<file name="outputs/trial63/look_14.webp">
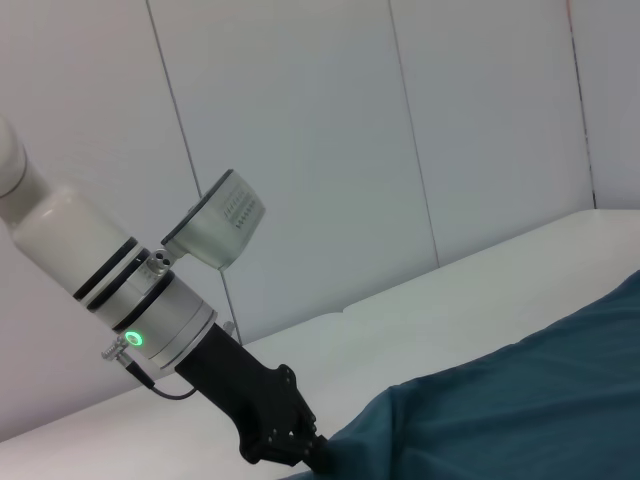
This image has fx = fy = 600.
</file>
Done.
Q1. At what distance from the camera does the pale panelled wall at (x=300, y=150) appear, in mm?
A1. 935 millimeters

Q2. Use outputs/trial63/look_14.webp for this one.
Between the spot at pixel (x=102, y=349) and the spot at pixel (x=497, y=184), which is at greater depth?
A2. the spot at pixel (x=497, y=184)

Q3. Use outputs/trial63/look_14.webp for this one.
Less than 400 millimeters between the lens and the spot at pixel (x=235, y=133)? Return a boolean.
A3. false

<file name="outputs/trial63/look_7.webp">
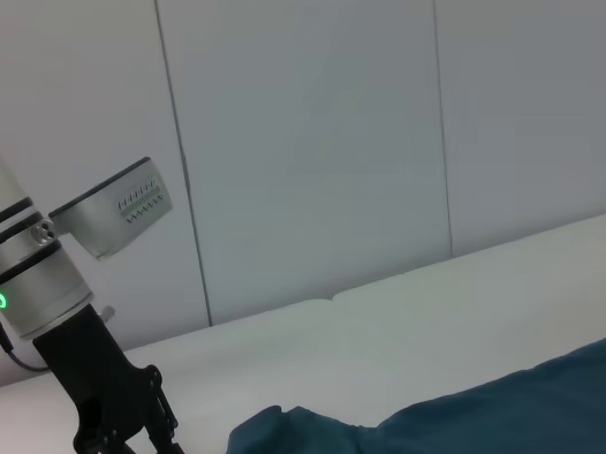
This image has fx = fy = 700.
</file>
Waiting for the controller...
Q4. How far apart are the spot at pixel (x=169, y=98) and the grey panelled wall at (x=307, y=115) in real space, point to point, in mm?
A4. 184 millimeters

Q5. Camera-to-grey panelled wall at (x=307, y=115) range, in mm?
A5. 919 millimeters

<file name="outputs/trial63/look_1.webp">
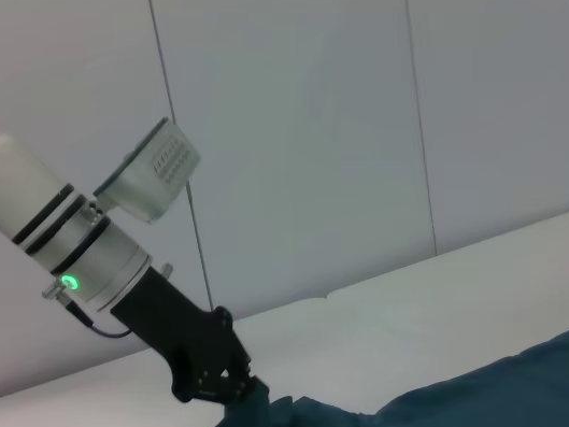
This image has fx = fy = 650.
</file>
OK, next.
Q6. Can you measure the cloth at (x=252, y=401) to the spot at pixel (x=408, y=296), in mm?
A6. 429 millimeters

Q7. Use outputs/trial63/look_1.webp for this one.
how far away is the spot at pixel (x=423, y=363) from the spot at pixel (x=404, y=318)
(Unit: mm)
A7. 129 millimeters

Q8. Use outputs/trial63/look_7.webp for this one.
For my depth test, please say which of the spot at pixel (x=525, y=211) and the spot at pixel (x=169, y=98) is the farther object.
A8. the spot at pixel (x=525, y=211)

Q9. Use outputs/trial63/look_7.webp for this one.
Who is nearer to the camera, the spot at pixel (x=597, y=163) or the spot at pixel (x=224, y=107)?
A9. the spot at pixel (x=224, y=107)

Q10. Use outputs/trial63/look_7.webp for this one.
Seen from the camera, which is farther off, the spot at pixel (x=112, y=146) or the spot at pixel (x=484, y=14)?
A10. the spot at pixel (x=484, y=14)

